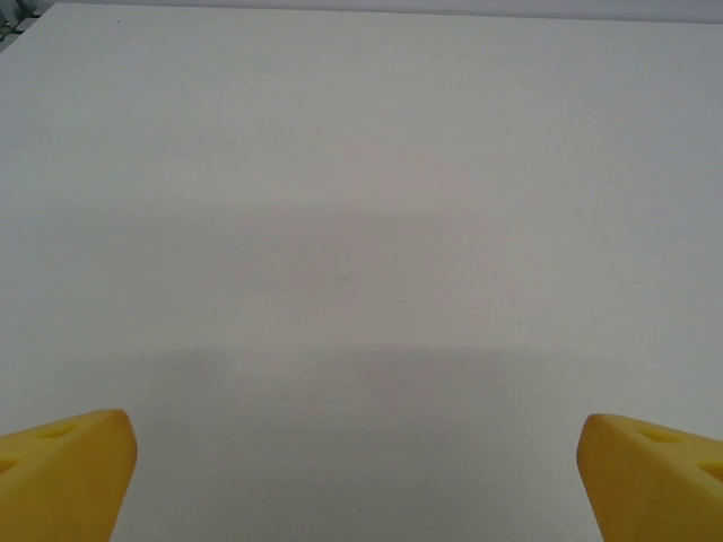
in the picture how much farther away the spot at pixel (x=140, y=136) is than the spot at pixel (x=424, y=439)
Answer:
11.0cm, approximately.
Is the distance from the camera to the spot at pixel (x=377, y=147) greater than the distance to the spot at pixel (x=557, y=92)?
Answer:
No.
What's the range from the camera to the spot at pixel (x=487, y=149)?
Answer:
Close to 26.6cm.
What's the range from the camera to the spot at pixel (x=465, y=163)?
Answer:
Roughly 25.7cm from the viewpoint.
